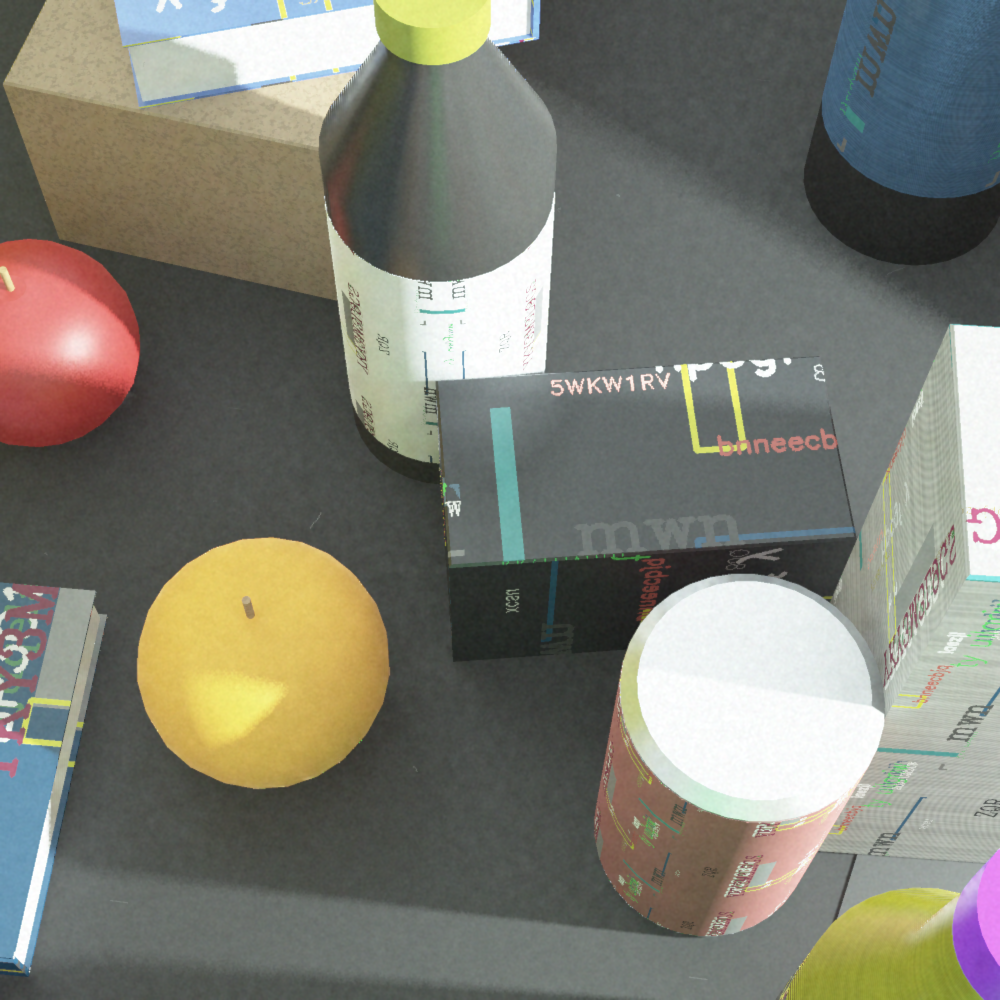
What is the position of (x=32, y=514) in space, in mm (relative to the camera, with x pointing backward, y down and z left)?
(-578, 5, 159)

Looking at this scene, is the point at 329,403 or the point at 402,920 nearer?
the point at 402,920

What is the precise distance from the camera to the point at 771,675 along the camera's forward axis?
42.1cm

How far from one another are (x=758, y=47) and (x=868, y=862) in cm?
33.3

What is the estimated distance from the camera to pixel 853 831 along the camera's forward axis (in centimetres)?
50.4

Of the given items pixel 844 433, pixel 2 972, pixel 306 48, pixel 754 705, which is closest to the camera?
pixel 754 705

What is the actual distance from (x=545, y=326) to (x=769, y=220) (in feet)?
0.452

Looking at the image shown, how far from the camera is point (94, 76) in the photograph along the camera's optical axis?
55.8cm

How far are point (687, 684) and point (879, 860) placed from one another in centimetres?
14.1

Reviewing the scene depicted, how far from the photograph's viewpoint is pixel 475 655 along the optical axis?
55.0 cm

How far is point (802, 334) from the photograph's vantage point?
615mm

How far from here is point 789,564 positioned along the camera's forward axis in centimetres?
50.7

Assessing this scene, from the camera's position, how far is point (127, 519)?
578 mm

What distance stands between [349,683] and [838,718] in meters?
0.147

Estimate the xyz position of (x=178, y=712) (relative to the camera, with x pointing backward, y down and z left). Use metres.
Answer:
(-0.487, 0.061, 0.092)

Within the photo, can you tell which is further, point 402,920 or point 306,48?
point 306,48

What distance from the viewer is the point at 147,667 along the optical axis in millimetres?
495

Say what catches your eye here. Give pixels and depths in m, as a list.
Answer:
- bottle (436, 221): 0.459 m
- box (630, 496): 0.502 m
